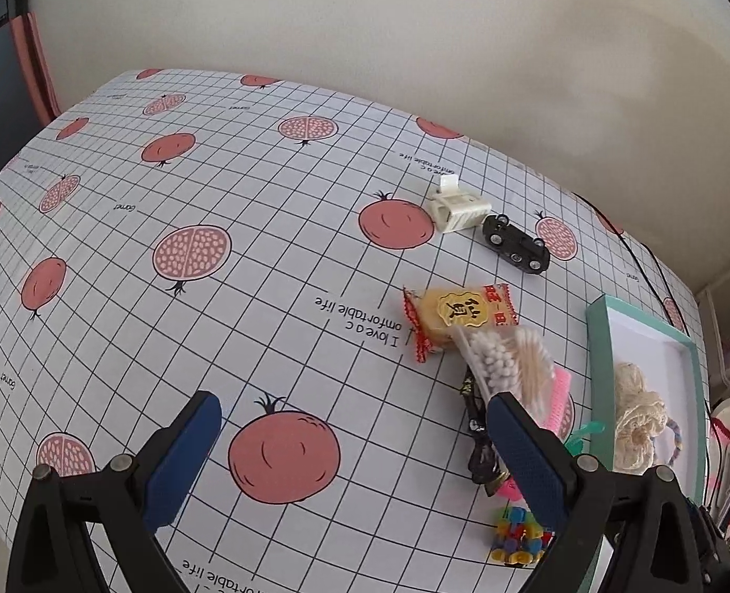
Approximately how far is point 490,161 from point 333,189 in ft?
0.731

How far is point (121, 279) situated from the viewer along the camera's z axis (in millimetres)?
220

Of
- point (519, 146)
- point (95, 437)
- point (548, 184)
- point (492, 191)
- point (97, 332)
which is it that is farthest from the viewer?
point (519, 146)

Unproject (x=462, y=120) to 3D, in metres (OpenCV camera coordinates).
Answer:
(0.159, -0.283, 0.450)

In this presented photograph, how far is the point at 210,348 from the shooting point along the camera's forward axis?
0.209m

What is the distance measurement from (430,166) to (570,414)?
0.983 feet

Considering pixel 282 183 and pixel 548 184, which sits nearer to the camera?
pixel 282 183

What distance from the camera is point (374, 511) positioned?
0.567 feet

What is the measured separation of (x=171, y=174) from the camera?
0.288 metres

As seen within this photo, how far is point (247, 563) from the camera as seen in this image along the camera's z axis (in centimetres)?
14.1

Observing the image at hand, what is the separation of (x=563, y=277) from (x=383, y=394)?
235 mm

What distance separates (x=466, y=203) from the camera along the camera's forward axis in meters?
0.279

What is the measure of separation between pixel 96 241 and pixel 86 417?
0.567 ft

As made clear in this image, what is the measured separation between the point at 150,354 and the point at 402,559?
0.227 meters

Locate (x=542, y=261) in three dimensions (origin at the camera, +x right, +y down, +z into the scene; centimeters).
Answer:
(16.7, -3.3, 27.0)

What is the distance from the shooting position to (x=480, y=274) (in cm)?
28.0

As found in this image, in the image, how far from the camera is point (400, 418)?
207 mm

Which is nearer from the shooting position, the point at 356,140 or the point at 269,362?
the point at 269,362

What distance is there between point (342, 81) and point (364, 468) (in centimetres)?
55.3

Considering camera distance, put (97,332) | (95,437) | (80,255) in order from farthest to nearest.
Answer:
(80,255)
(97,332)
(95,437)

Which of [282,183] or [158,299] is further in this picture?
[282,183]

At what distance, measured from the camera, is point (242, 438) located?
0.601 feet

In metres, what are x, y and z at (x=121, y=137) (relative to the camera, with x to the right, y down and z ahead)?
(-0.340, -0.228, 0.317)
